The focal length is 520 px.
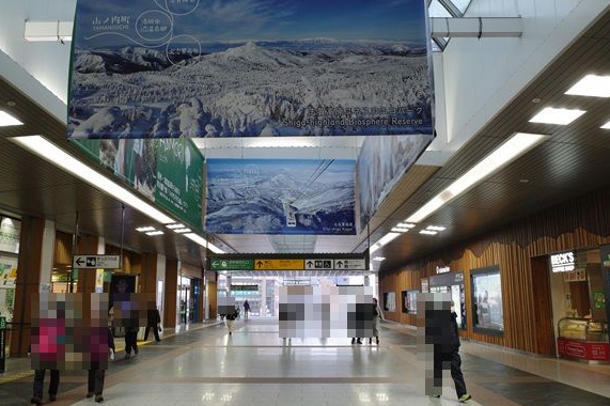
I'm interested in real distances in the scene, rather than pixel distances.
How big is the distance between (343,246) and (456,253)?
5.97 metres

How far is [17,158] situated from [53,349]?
356cm

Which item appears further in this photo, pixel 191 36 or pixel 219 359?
pixel 219 359

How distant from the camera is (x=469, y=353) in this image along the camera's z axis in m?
14.8

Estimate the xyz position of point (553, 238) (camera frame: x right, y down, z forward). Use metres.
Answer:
(6.06, 0.87, 12.89)

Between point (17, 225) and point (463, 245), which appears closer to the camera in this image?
point (17, 225)

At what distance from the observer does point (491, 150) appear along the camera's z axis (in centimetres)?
840

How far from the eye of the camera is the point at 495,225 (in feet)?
52.1

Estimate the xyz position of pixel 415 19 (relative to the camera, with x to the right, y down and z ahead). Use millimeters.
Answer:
(1013, -1689, 4834)

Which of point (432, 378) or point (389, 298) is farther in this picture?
point (389, 298)

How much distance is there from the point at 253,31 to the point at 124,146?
537 cm

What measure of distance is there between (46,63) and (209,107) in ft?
13.8

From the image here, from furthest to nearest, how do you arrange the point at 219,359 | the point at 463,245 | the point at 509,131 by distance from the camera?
the point at 463,245, the point at 219,359, the point at 509,131

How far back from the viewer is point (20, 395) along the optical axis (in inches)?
319

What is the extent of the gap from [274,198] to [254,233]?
1.08 metres

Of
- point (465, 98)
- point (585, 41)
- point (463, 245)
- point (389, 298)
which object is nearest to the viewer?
point (585, 41)

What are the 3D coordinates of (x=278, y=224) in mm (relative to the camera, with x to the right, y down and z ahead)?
(-719, 586, 14092)

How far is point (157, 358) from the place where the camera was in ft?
43.5

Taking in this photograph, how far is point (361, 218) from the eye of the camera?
48.5 ft

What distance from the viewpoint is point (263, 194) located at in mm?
13934

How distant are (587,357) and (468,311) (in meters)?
6.62

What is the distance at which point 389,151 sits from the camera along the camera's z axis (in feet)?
32.5

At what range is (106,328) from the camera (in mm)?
7459
